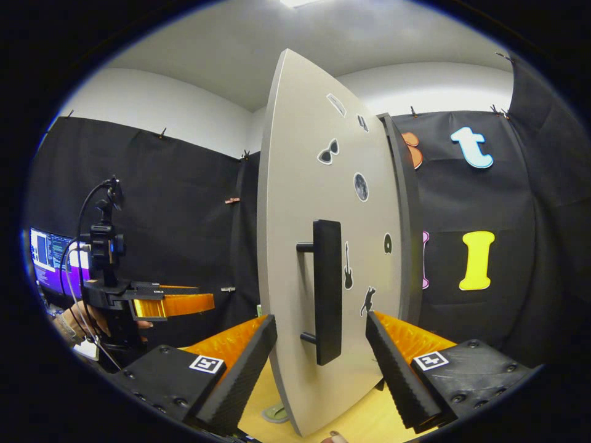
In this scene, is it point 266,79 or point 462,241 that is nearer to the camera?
point 462,241

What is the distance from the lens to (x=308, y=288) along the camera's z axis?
17.1cm

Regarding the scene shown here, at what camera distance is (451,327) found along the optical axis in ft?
1.95

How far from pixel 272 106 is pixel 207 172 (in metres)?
1.36

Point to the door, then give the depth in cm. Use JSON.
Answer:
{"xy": [301, 203], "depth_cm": 18.1}

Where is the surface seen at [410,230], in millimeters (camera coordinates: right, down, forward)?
(255, 21, 383)

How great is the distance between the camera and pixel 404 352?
0.07 metres

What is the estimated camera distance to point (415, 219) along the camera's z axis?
450 millimetres

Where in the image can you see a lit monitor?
(49,252)

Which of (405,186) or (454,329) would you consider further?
(454,329)

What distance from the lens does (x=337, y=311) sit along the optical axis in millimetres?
154

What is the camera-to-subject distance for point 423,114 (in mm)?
806

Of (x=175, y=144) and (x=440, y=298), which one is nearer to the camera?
(x=440, y=298)

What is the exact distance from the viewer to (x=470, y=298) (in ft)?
1.87

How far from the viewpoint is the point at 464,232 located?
2.113ft

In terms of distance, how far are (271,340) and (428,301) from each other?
2.980ft

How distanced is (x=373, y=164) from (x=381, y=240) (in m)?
0.16

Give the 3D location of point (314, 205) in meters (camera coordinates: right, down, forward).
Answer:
(0.019, -0.018, 0.194)

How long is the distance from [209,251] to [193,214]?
297 mm
